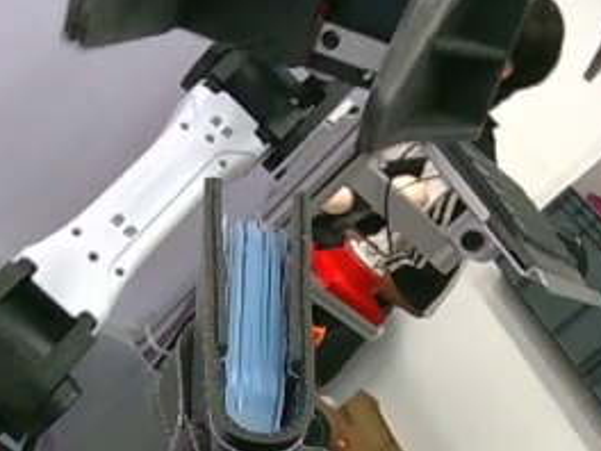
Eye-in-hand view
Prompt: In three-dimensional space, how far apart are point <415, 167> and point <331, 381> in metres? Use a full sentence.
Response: The Euclidean distance from point <415, 167> to point <331, 381> measures 2.386 m.

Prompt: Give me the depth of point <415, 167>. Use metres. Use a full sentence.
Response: Looking through the camera, point <415, 167> is about 0.927 m away.

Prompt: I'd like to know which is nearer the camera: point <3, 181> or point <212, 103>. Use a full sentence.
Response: Comparing how far point <3, 181> and point <212, 103> are from the camera, the nearer is point <212, 103>.

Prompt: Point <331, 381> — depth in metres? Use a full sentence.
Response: Point <331, 381> sits 3.229 m from the camera.

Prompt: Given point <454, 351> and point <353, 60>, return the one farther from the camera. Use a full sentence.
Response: Between point <454, 351> and point <353, 60>, the greater distance from the camera belongs to point <454, 351>.

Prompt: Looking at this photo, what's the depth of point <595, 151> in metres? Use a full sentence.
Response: Point <595, 151> has a depth from the camera of 2.959 m.

